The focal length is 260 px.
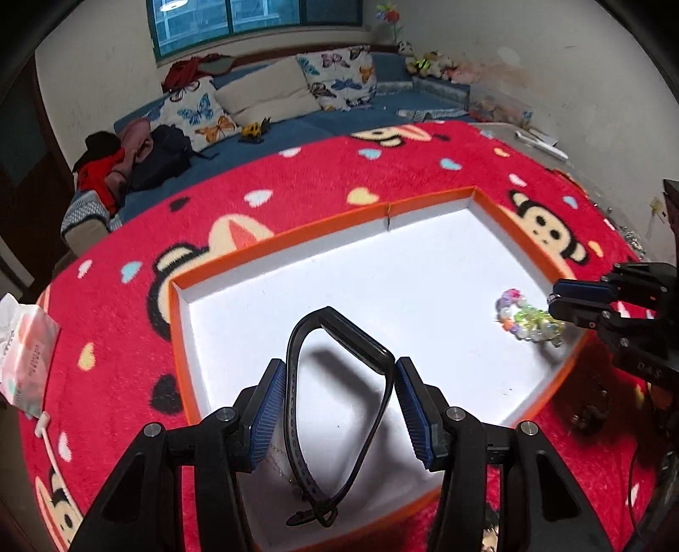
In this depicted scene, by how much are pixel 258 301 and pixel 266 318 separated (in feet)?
0.051

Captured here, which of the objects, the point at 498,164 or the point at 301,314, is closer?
the point at 301,314

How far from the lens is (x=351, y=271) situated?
19.9cm

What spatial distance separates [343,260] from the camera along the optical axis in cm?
20.5

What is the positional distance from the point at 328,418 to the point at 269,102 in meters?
1.675

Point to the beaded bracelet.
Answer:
[528,316]

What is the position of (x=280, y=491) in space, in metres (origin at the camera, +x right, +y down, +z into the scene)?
(-0.034, 0.112, 0.115)

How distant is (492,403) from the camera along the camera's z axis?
0.144m

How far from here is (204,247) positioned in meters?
0.221

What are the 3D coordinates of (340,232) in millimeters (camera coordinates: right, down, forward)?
(0, -49, 203)

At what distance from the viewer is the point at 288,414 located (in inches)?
4.45

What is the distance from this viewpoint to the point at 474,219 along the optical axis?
24.3 centimetres

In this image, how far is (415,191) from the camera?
0.263 metres

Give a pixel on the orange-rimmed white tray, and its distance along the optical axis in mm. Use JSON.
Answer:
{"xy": [429, 203], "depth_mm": 223}

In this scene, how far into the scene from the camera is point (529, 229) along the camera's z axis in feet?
0.797

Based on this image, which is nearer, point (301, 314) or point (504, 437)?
point (504, 437)

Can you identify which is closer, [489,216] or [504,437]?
[504,437]

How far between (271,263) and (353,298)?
67 millimetres

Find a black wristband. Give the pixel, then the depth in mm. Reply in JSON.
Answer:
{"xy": [339, 382], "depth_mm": 154}

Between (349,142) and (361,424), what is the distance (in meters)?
0.353
